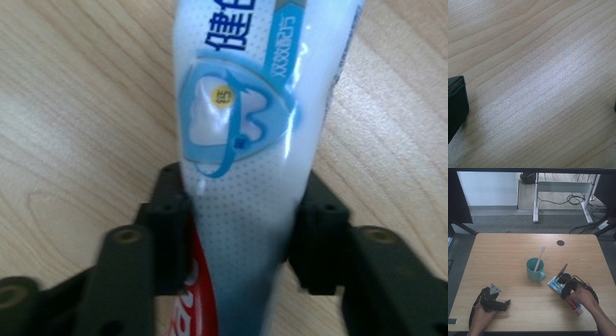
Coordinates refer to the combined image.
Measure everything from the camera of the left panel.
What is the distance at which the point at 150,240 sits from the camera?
6.6cm

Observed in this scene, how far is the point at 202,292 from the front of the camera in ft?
0.25

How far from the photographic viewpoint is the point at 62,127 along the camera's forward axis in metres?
0.11

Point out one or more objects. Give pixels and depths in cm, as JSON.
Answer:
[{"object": "toothpaste tube", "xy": [240, 141], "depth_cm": 6.9}]

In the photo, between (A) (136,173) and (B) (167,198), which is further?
(A) (136,173)

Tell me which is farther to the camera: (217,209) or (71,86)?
(71,86)

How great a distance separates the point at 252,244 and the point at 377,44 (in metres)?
0.08

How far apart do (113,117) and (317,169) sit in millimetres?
75

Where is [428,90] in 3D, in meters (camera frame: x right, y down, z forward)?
(0.067, -0.026, 0.103)

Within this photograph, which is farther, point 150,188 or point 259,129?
point 150,188

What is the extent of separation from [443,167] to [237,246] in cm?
8.4

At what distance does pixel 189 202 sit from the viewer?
7.5 centimetres

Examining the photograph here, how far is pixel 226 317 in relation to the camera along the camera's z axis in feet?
0.26

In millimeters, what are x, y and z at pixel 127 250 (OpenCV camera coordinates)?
(-20, 17, 63)

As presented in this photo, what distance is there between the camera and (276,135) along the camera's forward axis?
0.07 m

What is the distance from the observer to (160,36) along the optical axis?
100 millimetres

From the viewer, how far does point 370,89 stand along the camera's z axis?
4.07 inches

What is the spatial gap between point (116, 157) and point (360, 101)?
0.09m
